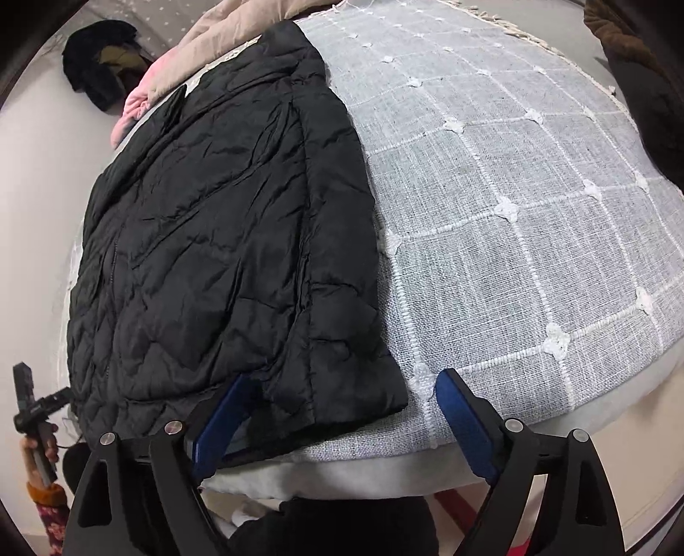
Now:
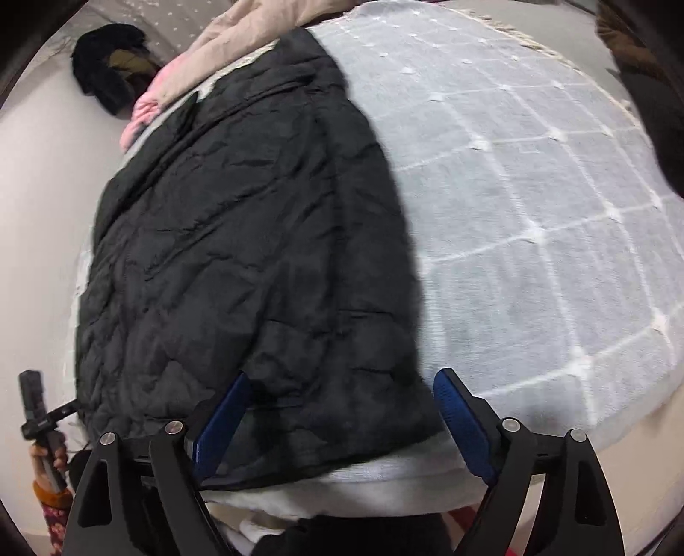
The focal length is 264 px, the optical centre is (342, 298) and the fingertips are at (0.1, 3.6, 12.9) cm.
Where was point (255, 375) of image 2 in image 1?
[227, 352]
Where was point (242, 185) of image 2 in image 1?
[221, 172]
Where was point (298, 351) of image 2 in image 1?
[265, 325]
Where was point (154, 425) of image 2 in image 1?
[138, 408]
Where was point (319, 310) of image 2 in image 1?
[284, 285]
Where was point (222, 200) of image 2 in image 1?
[203, 187]
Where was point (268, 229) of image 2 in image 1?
[242, 212]
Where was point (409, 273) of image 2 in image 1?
[378, 250]
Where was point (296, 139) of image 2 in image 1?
[273, 126]
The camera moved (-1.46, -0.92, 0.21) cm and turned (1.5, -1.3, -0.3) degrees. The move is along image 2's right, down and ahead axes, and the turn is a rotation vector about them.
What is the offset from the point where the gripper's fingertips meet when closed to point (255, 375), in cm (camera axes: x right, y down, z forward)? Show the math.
Match in image 1: (227, 352)
Lens distortion: too large to triangulate
Depth ≈ 13.5 cm
Right of the camera ≈ -4.7 cm
Down from the camera ≈ 4.2 cm
From the fingertips = (right, down, depth) - fingertips = (-4.7, 4.2, 13.5) - (0.1, 3.6, 12.9) = (-4.8, 0.6, 0.6) cm
Would closing now pinch that exact spot? maybe
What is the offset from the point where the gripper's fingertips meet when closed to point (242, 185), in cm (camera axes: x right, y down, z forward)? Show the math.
Match in image 1: (221, 172)
Lens distortion: too large to triangulate
Depth ≈ 17.6 cm
Right of the camera ≈ -7.6 cm
Down from the camera ≈ -8.5 cm
From the fingertips = (right, down, depth) - fingertips = (-7.6, -8.5, 17.6) - (0.1, 3.6, 12.9) = (-7.7, -12.1, 4.7) cm
Would closing now pinch that exact spot? no
